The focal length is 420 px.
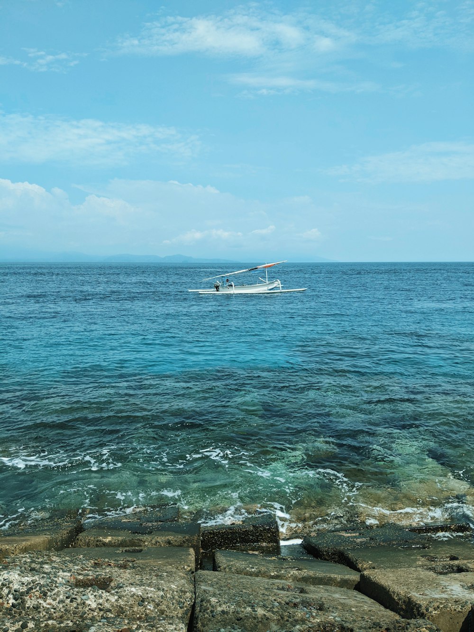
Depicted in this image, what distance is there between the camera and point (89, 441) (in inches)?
529

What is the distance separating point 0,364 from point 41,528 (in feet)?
55.0

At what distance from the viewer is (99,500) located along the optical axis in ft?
33.4

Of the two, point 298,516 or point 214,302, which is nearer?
point 298,516

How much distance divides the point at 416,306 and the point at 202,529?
1809 inches

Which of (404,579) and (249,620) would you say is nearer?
(249,620)

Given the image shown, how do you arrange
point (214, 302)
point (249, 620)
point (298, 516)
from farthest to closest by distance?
point (214, 302) > point (298, 516) > point (249, 620)

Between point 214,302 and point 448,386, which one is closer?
point 448,386

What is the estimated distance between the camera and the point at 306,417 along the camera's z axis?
15.3 m

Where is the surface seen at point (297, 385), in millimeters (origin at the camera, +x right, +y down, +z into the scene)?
(2734, 3127, 18875)

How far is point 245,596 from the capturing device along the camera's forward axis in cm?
476

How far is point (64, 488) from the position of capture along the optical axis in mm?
10672

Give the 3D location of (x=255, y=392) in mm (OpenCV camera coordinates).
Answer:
(778, 3255, 17938)

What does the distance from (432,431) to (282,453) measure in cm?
545

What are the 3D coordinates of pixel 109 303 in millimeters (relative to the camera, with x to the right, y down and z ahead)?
(-15634, -1514, 51656)

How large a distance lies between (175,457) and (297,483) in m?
3.73

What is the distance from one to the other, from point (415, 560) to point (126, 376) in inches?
632

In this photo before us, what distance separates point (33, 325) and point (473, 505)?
109 ft

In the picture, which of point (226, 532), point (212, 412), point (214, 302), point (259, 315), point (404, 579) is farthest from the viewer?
point (214, 302)

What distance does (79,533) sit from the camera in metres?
7.79

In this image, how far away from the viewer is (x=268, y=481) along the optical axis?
11.0m

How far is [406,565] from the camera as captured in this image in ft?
19.6

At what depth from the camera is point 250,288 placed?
65.1 metres
